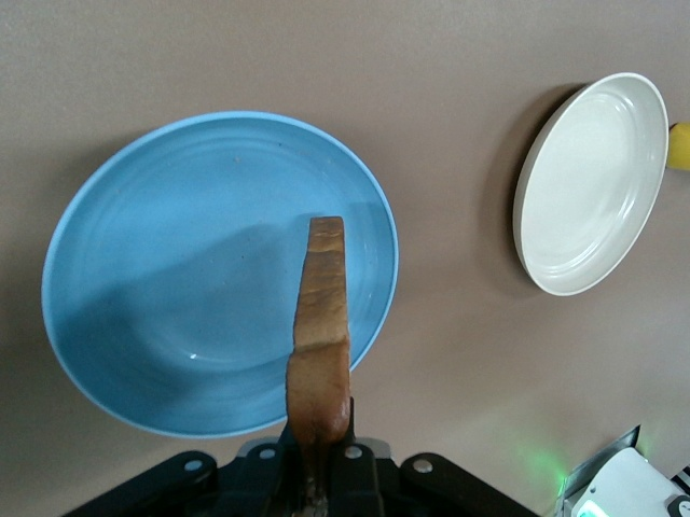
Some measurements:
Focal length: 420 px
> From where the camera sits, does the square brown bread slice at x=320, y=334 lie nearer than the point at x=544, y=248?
yes
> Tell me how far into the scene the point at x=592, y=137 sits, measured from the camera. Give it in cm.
37.3 centimetres
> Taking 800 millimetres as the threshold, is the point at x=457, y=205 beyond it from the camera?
no
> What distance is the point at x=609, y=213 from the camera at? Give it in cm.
42.4 centimetres
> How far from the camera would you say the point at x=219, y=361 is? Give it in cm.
26.7 centimetres
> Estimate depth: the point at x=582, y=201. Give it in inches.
15.7 inches
